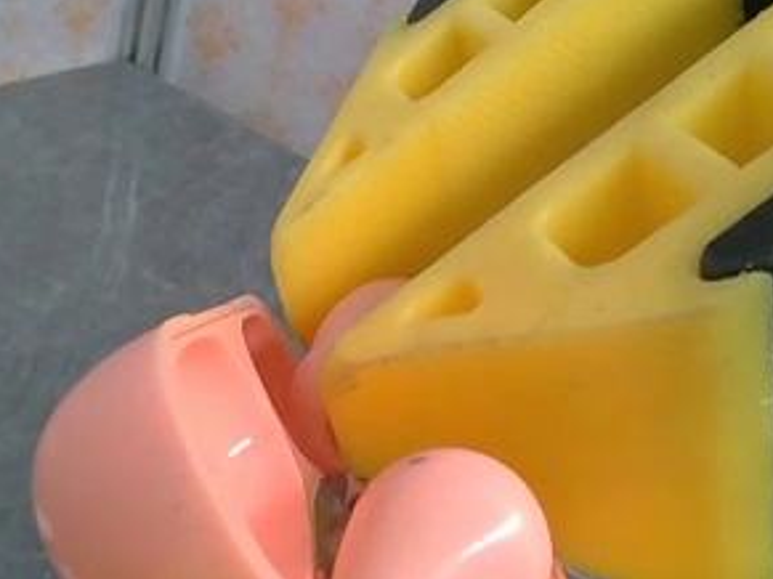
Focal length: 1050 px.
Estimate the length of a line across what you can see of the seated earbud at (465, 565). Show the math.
True span: about 1.5 cm
Opposite edges: (336, 565), (551, 565)
Apparent span = 551 - 336 = 215 px
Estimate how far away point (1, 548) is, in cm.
43.4
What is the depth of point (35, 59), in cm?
82.1
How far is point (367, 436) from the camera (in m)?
0.089
